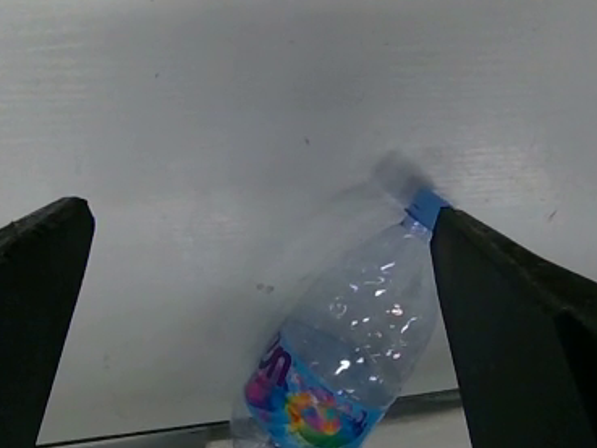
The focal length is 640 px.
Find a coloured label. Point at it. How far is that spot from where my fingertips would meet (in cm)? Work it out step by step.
Where the fingertips would meet: pixel (258, 214), depth ≈ 14.9 cm
Coloured label: pixel (311, 421), depth ≈ 29.0 cm
Ahead = object depth − fingertip depth = 29.0 − 14.9 = 14.1 cm
Right of the fingertips ≈ 1.8 cm
Down from the fingertips ≈ 11.1 cm
Total distance = √(ahead² + right² + down²) = √(14.1² + 1.8² + 11.1²) = 18.0 cm
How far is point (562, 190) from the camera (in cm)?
34.6
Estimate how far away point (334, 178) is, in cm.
32.2
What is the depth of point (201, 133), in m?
0.30
